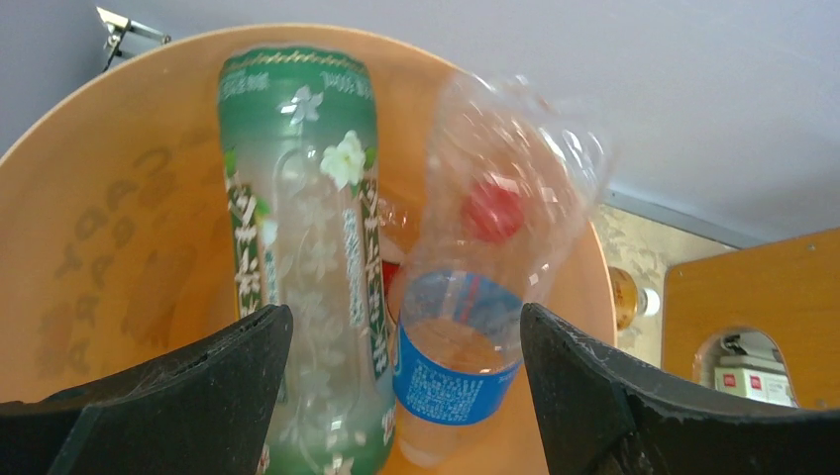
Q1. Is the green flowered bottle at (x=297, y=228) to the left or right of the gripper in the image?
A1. left

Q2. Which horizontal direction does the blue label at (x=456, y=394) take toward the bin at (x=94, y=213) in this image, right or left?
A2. left

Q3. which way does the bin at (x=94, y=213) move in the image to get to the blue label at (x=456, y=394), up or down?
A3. down

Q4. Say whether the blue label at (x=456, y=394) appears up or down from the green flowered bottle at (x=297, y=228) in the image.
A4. down

